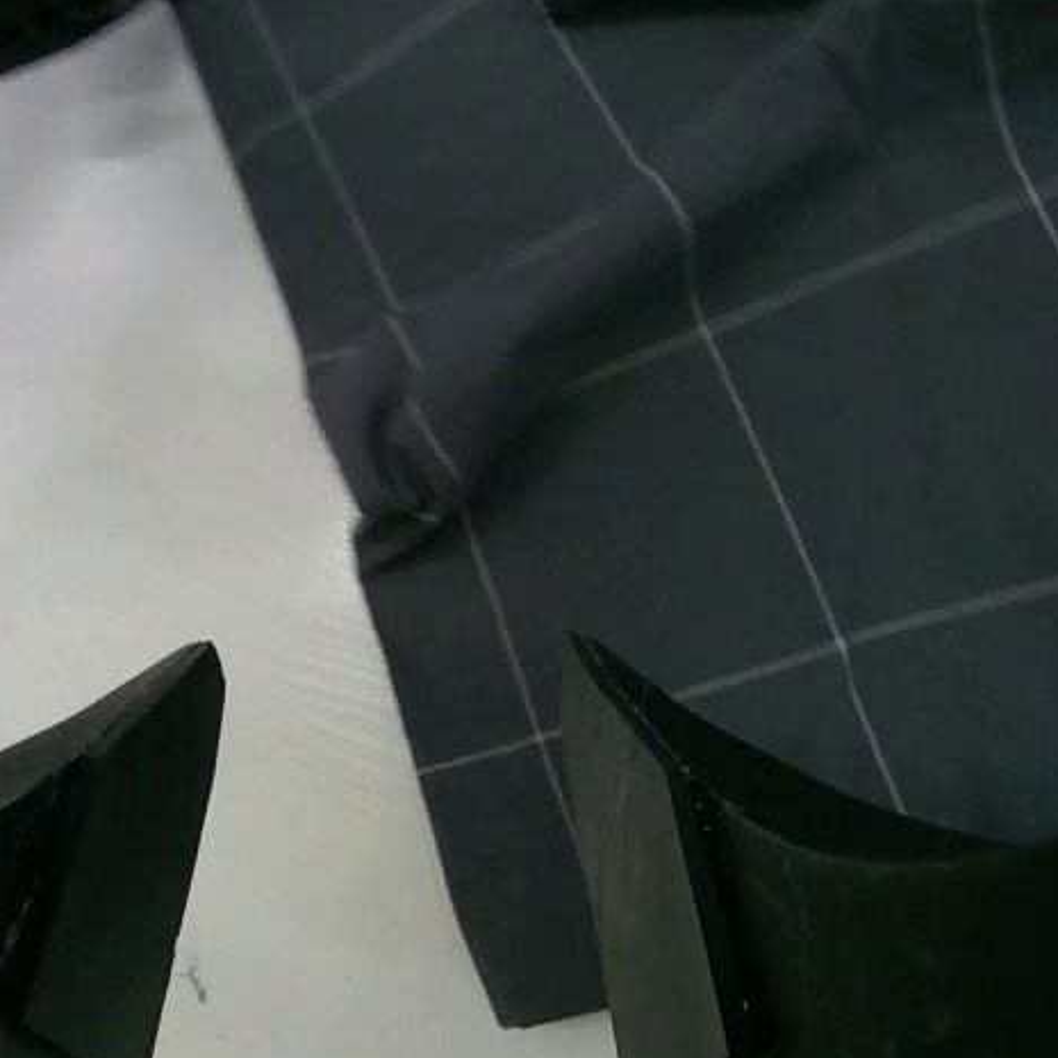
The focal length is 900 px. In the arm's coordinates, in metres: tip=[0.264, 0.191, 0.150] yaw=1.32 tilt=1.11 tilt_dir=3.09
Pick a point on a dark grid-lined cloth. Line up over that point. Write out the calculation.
Dark grid-lined cloth: at (717, 312)
Spot straight below the gripper: (570, 688)
Gap right in the image ≈ 0.050 m
Gap up in the image ≈ 0.108 m
Image right, in the arm's axes = (cos(yaw), sin(yaw)) = (cos(1.32), sin(1.32)) = (0.248, 0.969)
Image up, in the arm's axes = (-sin(yaw), cos(yaw)) = (-0.969, 0.248)
Move = gap right × image right + gap up × image up = 0.050 × (0.248, 0.969) + 0.108 × (-0.969, 0.248) = (-0.092, 0.075) m
New position = tip + move = (0.264, 0.191) + (-0.092, 0.075) = (0.172, 0.266) m
Length of the move = √((-0.092)² + 0.075²) = 0.119 m
Lined up already (within 0.02 m)? 0.119 ≥ 0.02, so no
